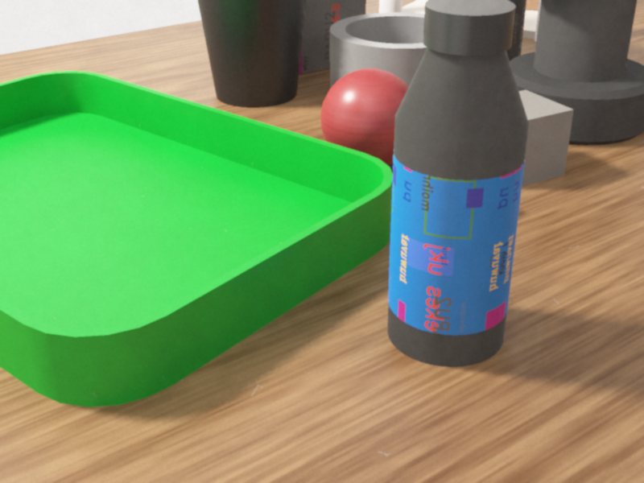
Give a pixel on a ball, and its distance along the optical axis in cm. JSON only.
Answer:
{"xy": [364, 112], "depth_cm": 45.5}

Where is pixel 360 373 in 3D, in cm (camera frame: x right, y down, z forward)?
(1.5, 5.1, 32.0)

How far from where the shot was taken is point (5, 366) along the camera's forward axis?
32.2 centimetres

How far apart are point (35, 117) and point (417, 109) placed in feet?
1.166

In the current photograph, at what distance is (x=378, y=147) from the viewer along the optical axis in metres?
0.462

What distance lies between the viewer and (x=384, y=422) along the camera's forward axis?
296 millimetres

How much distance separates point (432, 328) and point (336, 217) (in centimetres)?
7.6

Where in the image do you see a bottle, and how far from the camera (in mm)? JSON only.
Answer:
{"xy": [456, 187], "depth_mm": 287}

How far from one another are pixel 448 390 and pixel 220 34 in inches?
13.23

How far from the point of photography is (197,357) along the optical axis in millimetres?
321

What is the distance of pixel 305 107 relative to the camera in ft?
1.919

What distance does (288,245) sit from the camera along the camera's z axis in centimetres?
34.5

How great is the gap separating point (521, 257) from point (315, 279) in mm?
103

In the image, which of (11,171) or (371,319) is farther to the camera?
(11,171)

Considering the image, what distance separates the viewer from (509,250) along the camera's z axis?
0.310 metres

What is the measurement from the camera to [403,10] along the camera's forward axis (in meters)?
0.803

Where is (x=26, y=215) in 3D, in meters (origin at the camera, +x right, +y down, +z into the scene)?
(-0.153, -0.014, 0.434)

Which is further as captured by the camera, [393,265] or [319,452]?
[393,265]

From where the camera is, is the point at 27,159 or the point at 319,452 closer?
the point at 319,452
